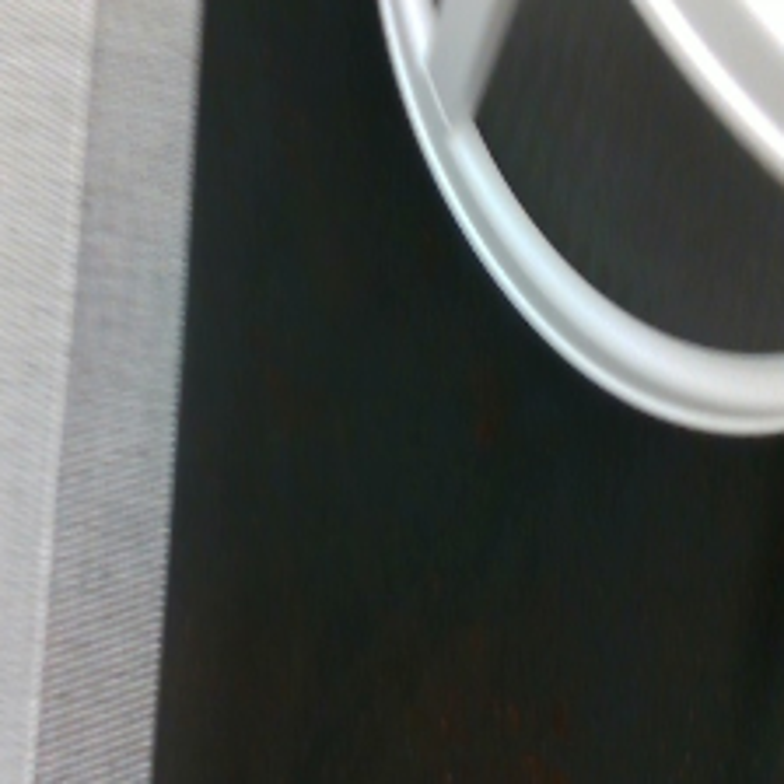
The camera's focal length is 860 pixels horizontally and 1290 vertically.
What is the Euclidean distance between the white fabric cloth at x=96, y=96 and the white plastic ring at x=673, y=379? About 9.5 in.
